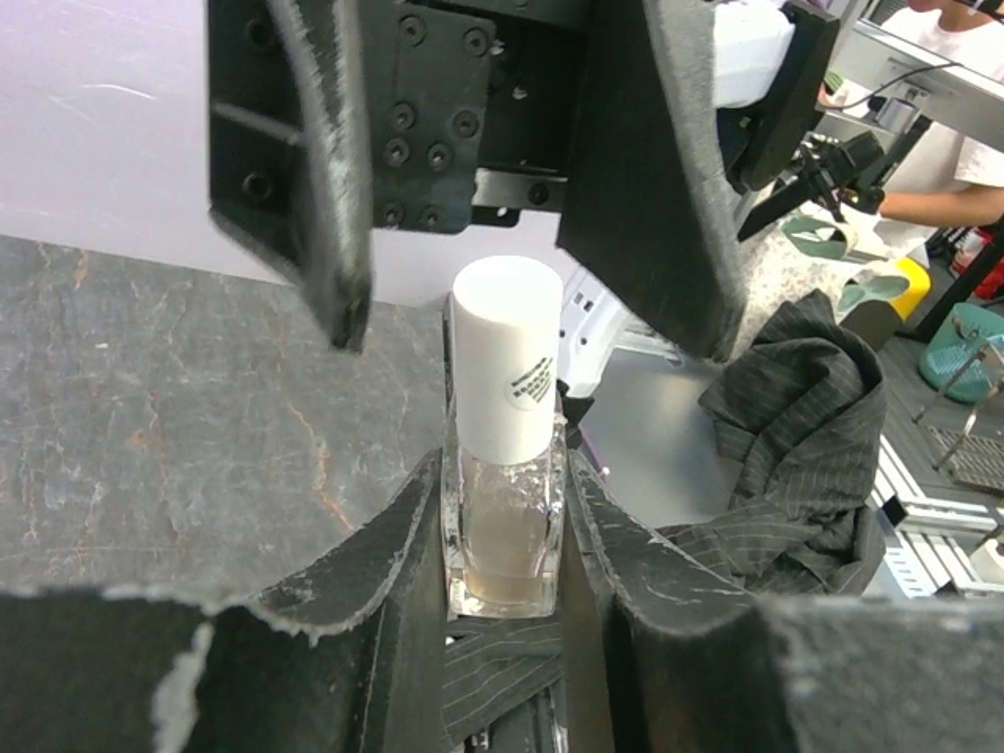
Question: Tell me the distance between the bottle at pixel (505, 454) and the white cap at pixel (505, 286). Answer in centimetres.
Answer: About 2.8 centimeters

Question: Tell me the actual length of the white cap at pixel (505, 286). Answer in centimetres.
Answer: About 3.3 centimeters

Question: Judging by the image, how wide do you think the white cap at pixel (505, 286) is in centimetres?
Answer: About 1.5 centimeters

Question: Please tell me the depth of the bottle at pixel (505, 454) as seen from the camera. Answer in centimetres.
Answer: About 10.9 centimeters

